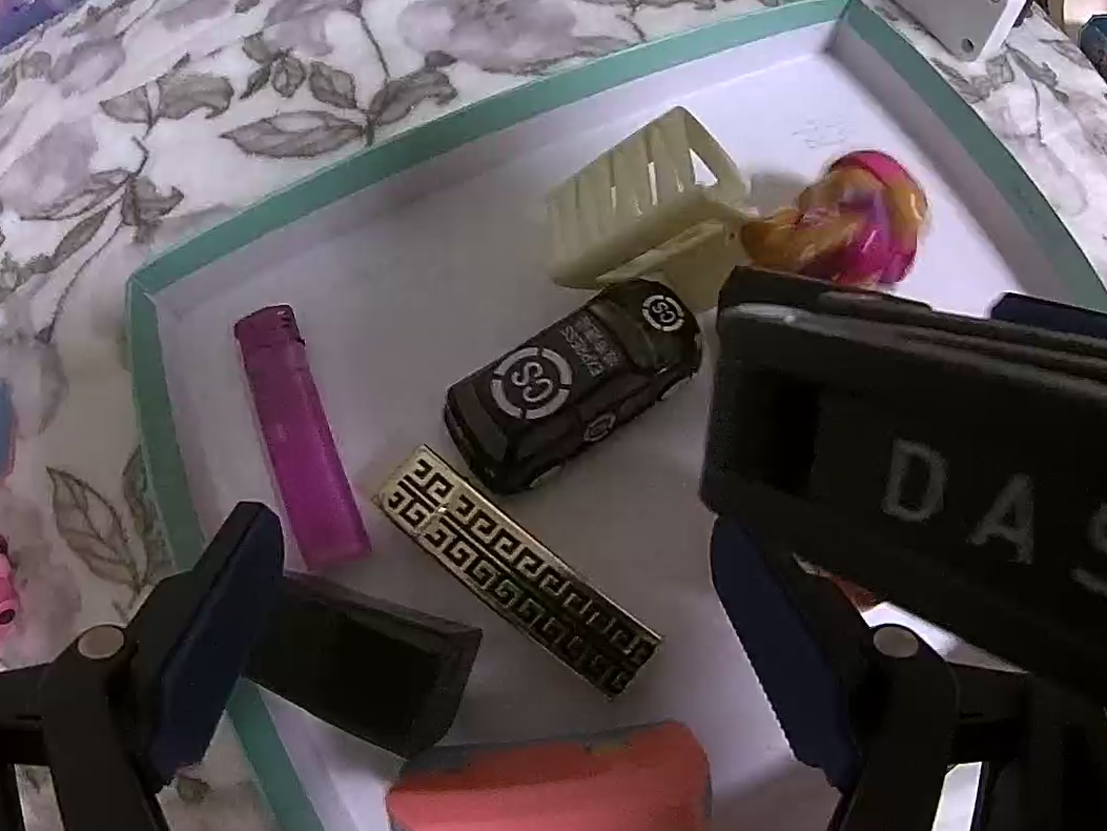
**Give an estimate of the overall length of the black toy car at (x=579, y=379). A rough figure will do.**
3 in.

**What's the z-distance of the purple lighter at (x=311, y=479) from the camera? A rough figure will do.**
7 in.

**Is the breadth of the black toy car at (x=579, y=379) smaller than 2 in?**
Yes.

